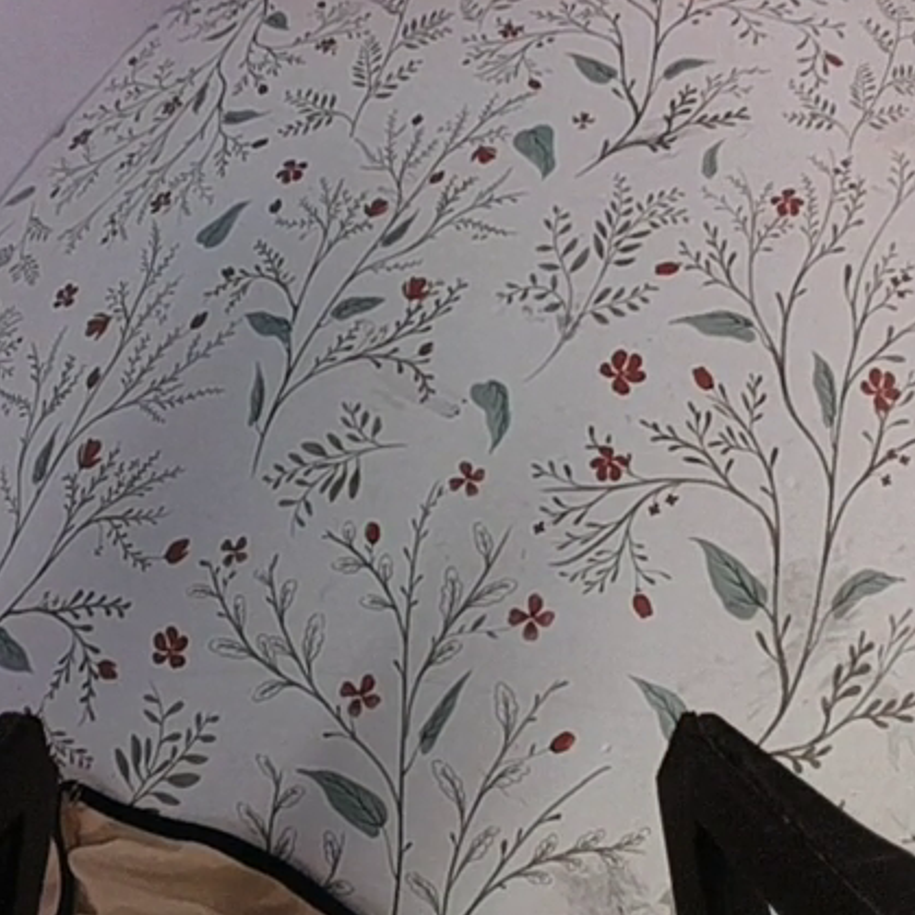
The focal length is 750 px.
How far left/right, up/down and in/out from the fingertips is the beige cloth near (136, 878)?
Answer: left by 7.6 cm / down by 15.5 cm / forward by 5.5 cm
